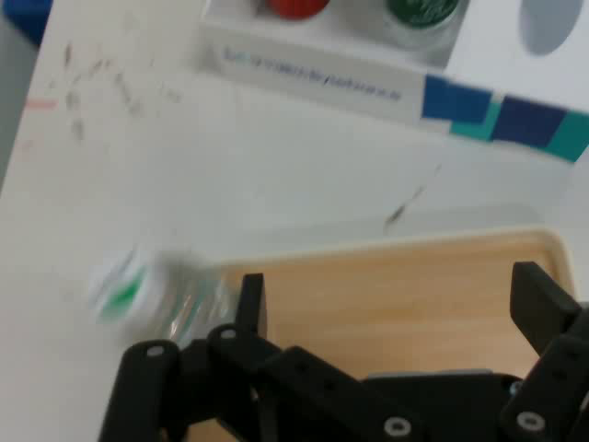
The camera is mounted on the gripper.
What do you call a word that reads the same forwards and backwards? A palindrome
I need the actual distance from the bottle located at (147,296) to pixel (405,254), not the on-screen one. 21.9 centimetres
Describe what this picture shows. An open black gripper is above a tan tray on a scuffed white surface, with a blurry clear container with a green and white end to the left and an open white box holding red and green items at the top.
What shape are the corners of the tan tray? The tray's visible corner is rounded.
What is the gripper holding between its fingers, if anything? Nothing
is the bottle located at (147,296) nearer to camera compared to pixel (326,165) Yep
